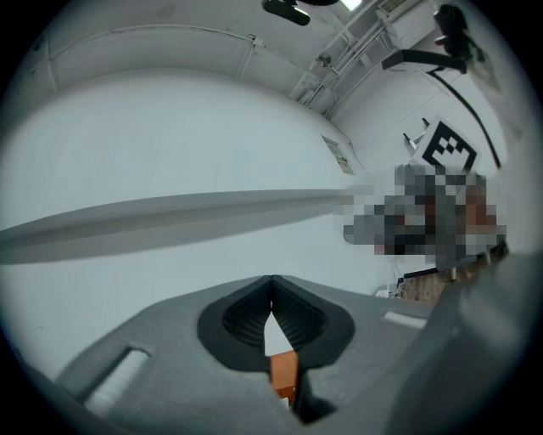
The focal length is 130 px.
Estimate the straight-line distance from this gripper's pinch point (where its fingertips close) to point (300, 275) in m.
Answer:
0.62

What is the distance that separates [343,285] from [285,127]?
1263mm

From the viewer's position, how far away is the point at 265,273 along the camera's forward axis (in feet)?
1.87

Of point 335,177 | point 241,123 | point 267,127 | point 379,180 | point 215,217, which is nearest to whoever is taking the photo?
point 215,217

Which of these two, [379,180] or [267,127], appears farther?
[379,180]

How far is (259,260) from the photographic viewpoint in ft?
1.89

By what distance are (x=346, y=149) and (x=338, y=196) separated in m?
0.99

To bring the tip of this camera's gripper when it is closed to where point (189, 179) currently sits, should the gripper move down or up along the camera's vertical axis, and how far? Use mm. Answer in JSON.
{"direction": "up", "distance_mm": 181}

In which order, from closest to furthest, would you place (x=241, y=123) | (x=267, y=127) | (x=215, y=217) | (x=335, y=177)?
1. (x=215, y=217)
2. (x=241, y=123)
3. (x=267, y=127)
4. (x=335, y=177)

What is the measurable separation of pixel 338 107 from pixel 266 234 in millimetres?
2522

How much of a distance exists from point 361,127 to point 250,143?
6.552 ft

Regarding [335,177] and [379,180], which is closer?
[335,177]

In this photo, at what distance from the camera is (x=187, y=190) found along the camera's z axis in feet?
1.22

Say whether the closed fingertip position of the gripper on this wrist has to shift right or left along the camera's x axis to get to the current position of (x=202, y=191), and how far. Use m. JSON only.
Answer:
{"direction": "left", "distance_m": 0.246}

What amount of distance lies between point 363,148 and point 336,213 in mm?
1395

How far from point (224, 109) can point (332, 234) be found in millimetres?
1118

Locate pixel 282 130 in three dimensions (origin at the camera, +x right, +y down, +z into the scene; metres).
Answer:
(0.076, -0.627, 0.824)

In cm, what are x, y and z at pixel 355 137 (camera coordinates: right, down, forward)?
(129.0, -124.7, 160.9)

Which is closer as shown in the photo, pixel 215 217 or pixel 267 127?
pixel 215 217

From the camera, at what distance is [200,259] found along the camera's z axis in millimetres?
461

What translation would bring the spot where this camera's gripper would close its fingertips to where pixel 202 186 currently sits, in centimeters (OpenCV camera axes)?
(-25.0, -15.8, 29.4)

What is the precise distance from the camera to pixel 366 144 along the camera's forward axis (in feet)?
4.94

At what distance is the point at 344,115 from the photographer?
163.5cm

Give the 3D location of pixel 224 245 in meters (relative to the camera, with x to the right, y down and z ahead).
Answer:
(-0.208, 0.122, 0.526)

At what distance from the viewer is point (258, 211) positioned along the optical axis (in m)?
0.66

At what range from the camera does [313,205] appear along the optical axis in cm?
90.6

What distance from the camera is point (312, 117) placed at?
138.6 centimetres
